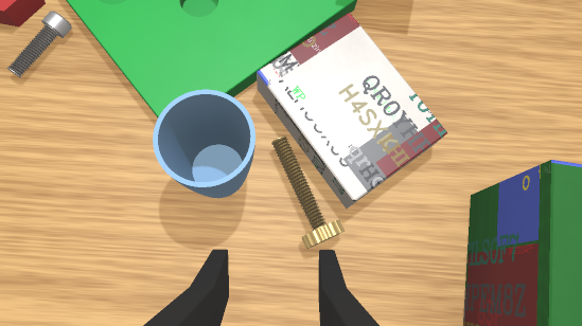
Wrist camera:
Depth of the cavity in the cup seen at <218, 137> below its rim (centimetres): 7.0
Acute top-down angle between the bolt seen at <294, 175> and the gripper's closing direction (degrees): 65
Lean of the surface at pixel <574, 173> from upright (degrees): 90
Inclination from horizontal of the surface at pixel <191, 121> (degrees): 85
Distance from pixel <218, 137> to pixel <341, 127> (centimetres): 7.2
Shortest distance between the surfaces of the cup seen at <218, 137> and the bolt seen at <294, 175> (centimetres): 1.6
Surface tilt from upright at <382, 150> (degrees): 90
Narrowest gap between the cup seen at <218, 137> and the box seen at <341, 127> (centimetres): 2.8
